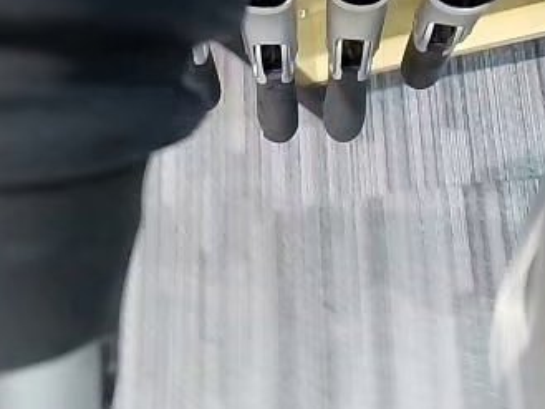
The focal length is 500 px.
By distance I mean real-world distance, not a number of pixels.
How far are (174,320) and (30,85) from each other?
0.665m

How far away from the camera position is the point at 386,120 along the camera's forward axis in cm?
57.5

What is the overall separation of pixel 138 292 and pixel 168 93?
2.271 ft

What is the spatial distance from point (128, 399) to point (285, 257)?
0.287 meters

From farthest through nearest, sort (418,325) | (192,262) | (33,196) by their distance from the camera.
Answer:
(192,262) > (418,325) > (33,196)

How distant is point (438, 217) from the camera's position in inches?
21.36

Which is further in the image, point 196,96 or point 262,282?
point 262,282

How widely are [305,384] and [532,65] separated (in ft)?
1.438

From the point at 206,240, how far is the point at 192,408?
0.202 meters

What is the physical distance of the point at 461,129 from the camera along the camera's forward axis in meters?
0.536

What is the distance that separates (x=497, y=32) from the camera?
17.75 inches

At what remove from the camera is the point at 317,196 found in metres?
0.607

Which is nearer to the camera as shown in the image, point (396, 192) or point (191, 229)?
point (396, 192)

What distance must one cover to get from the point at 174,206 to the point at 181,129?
65.1cm

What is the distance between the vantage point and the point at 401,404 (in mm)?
547

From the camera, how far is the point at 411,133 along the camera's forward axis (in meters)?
0.560

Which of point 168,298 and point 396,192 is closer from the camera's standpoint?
point 396,192

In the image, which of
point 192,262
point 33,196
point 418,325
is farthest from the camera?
point 192,262

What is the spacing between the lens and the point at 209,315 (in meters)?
0.659

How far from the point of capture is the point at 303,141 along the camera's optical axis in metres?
0.621

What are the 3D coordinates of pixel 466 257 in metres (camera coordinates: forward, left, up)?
(0.527, -0.207, -0.056)

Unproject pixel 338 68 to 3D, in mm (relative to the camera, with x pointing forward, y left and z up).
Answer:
(145, -20, 41)

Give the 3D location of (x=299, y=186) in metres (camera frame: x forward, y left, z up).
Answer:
(0.620, -0.033, 0.024)
